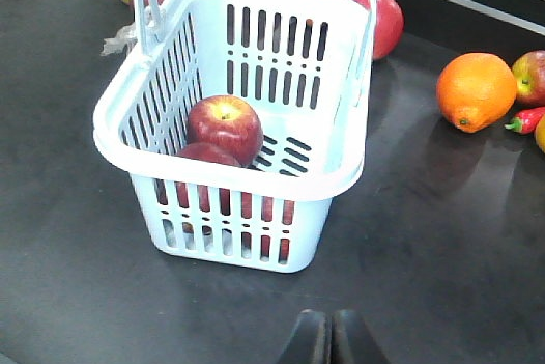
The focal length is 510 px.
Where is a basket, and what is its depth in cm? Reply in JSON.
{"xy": [312, 187], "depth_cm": 35.7}
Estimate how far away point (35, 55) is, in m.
0.641
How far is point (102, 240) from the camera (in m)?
0.484
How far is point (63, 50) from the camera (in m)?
0.657
